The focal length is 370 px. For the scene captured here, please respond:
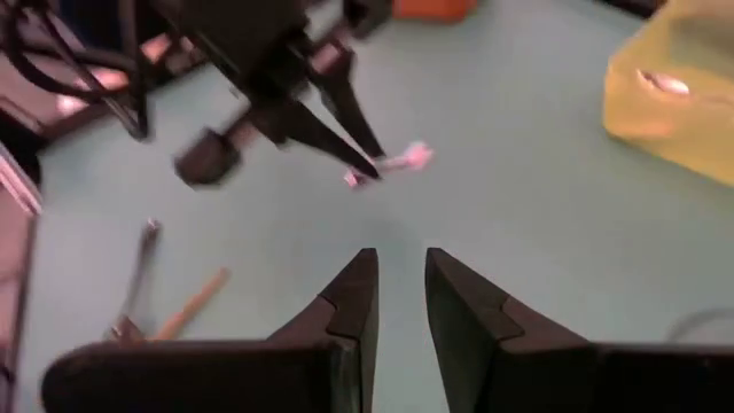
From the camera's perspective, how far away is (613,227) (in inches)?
11.43

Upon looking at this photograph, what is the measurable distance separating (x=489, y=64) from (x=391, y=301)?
0.298 meters

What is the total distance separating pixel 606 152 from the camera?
32.9 centimetres

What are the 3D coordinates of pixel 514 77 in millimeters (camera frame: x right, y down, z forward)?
(163, -141, 408)

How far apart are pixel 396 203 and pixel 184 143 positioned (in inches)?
12.61

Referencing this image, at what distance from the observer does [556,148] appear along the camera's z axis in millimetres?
344

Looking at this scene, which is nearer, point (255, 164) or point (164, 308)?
point (164, 308)

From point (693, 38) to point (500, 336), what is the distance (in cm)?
40.8

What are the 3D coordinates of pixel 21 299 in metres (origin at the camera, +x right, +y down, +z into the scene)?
(-0.388, 0.106, 0.417)

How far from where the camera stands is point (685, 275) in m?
0.259

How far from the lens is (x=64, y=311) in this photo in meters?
0.389

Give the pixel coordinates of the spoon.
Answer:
[399, 160]

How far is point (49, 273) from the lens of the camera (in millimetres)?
428

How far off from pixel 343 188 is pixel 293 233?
0.222 feet

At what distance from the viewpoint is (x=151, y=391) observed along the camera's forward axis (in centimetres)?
3.6

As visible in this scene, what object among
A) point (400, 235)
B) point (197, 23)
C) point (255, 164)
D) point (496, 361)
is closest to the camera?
point (496, 361)

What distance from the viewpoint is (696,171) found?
0.298 m
